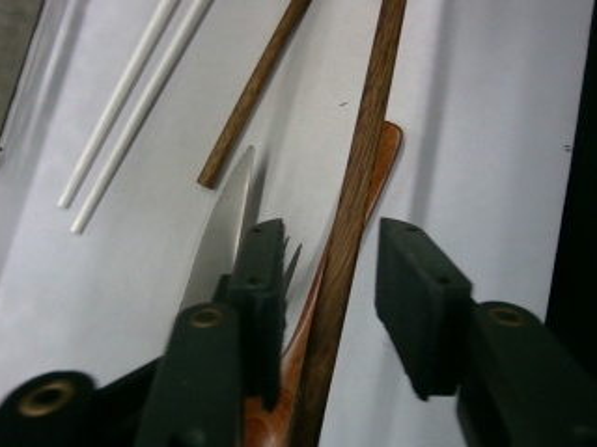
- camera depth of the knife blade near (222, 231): 170 mm
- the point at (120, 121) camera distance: 196 mm
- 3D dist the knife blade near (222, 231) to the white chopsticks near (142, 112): 77 mm
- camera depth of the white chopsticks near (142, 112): 196 mm
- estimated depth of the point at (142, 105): 197 mm
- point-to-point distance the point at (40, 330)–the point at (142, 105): 115 mm
